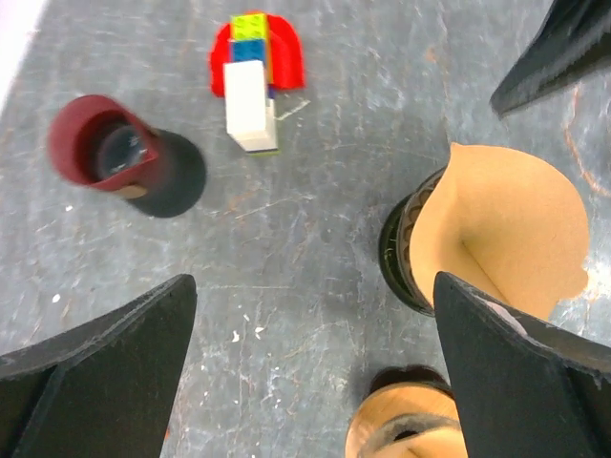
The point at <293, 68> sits 0.42 meters from the camera.
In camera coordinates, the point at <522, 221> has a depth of 0.25 meters.
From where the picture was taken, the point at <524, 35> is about 0.41 meters away.
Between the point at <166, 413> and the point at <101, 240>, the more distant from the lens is the point at <101, 240>.
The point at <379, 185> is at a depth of 0.42 meters.
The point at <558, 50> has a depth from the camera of 0.13 meters.
